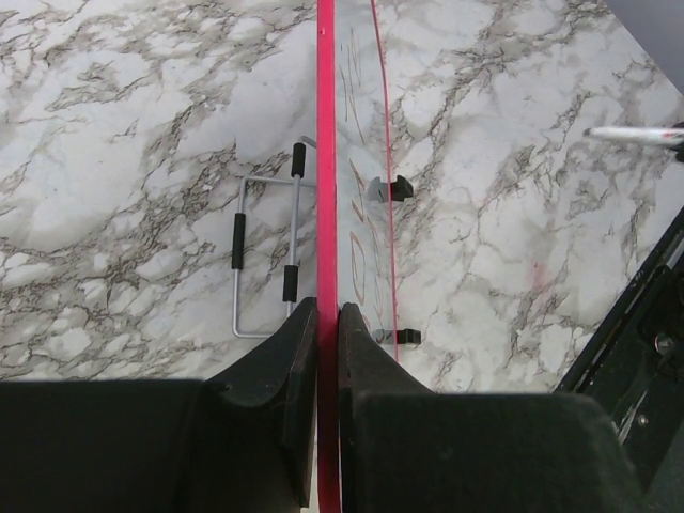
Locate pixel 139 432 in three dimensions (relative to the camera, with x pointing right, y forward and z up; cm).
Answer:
(-1.6, 3.2, -1.3)

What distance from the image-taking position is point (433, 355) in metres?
0.423

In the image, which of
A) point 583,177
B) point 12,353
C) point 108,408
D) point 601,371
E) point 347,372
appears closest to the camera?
point 108,408

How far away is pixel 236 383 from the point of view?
3.04 inches

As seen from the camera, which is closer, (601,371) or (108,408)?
(108,408)

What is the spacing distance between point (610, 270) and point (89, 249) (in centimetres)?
57.2

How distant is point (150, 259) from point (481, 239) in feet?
1.119

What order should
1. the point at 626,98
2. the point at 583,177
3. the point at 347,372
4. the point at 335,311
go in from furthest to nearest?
the point at 626,98 > the point at 583,177 > the point at 335,311 > the point at 347,372

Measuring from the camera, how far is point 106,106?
384mm

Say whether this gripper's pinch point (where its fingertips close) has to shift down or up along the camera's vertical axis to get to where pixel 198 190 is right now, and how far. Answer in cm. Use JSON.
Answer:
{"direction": "up", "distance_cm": 8.5}

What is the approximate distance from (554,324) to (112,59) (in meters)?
0.536

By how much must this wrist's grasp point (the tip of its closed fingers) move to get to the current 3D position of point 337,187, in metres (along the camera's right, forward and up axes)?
(0.004, -0.009, 0.043)

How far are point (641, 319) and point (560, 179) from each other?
199mm

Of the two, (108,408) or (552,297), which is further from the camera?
(552,297)

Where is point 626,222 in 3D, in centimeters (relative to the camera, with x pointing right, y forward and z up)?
(36.8, 54.0, 5.1)

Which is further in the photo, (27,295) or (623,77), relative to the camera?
(623,77)

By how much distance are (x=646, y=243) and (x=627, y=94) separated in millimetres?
223

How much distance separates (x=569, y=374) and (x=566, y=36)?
1.522ft

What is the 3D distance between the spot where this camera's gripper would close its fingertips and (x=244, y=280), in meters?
0.252

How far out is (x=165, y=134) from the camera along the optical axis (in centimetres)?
39.4

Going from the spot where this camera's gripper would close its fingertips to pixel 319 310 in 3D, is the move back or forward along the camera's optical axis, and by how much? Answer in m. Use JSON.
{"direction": "back", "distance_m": 0.020}

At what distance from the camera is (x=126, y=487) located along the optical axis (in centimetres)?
3.0

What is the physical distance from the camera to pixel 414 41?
0.504 m

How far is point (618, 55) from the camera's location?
1.994 ft

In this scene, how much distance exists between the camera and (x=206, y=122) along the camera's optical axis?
40.8 cm

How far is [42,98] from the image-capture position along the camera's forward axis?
0.369 m

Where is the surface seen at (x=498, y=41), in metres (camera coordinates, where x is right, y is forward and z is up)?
(0.202, 0.544, 0.289)
